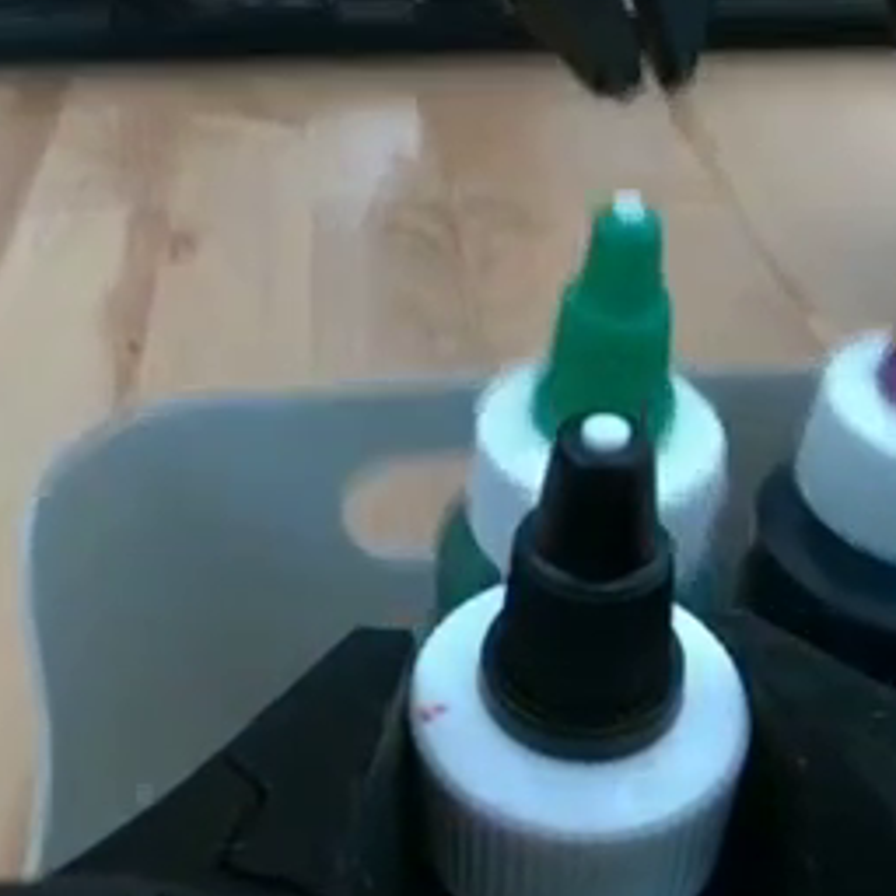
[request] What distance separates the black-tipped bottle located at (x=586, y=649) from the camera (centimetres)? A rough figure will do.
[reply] Roughly 8 cm
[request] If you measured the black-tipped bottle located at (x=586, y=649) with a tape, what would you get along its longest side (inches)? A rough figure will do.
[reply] Roughly 1 in
